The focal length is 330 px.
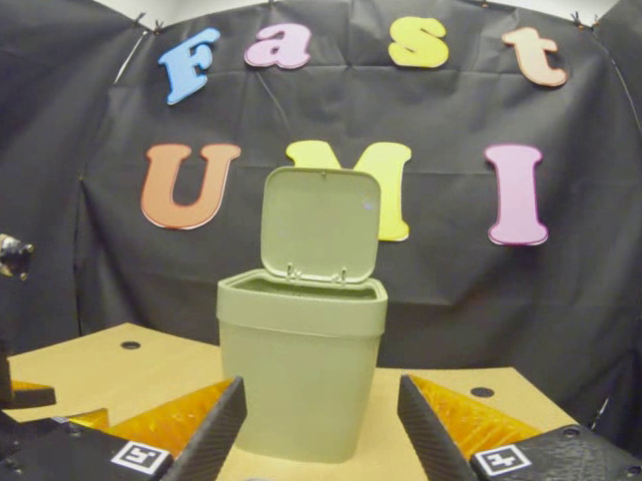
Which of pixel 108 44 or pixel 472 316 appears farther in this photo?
pixel 108 44

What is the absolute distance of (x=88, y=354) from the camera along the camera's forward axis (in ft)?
1.935

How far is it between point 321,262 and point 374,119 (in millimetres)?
570

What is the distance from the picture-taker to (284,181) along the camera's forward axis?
51.4 centimetres

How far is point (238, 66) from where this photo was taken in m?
0.937

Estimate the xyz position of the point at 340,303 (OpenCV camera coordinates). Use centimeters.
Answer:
(2.0, 7.3, 32.2)

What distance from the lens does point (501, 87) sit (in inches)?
28.91

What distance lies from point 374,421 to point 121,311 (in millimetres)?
891

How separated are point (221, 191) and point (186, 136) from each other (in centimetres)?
26.3

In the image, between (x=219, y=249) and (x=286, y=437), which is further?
(x=219, y=249)

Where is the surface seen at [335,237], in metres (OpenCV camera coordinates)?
(0.024, -0.006, 0.519)

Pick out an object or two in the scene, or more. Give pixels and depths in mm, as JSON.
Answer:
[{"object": "bin", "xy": [303, 373], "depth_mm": 330}]

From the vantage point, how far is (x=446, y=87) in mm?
799

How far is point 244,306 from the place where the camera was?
1.086 ft

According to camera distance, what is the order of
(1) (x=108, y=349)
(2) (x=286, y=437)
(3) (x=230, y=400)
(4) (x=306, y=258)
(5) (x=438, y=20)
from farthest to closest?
1. (5) (x=438, y=20)
2. (1) (x=108, y=349)
3. (4) (x=306, y=258)
4. (2) (x=286, y=437)
5. (3) (x=230, y=400)

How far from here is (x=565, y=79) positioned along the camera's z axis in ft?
2.103

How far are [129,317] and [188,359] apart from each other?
1.257 ft

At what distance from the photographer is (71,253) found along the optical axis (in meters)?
0.859
